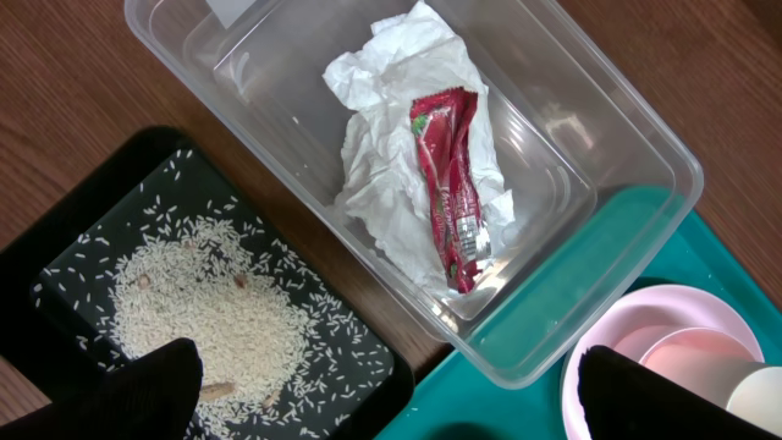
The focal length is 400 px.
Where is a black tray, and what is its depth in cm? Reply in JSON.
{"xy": [159, 160], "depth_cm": 30.6}
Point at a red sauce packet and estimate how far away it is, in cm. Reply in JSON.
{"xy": [444, 110], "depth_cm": 27.1}
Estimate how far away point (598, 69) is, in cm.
24.4
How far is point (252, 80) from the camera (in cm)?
31.5
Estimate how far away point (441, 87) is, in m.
0.279
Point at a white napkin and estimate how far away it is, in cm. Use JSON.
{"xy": [411, 62], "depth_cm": 29.1}
